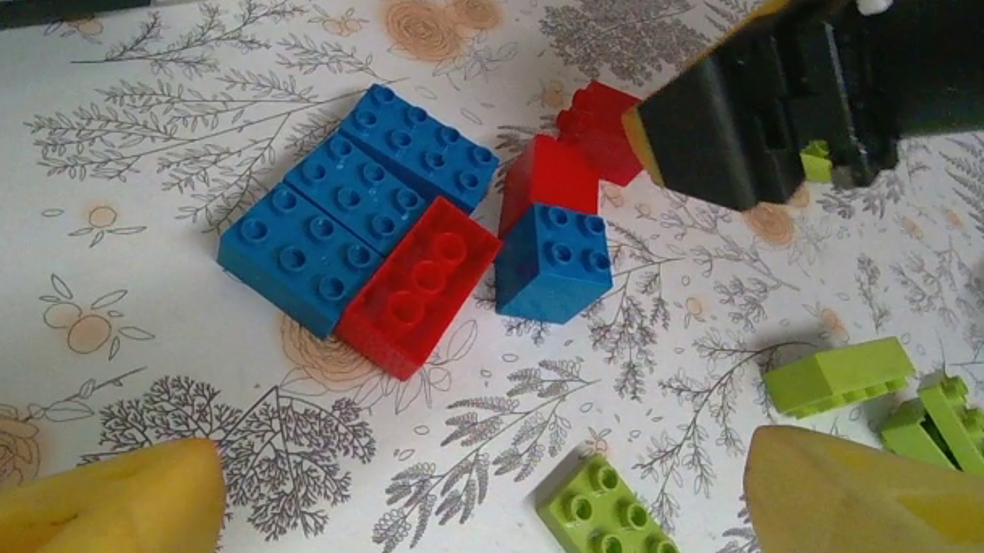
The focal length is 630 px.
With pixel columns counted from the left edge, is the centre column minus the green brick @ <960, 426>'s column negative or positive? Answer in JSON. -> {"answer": "negative"}
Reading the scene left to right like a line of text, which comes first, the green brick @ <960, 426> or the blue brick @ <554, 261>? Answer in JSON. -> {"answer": "the blue brick"}
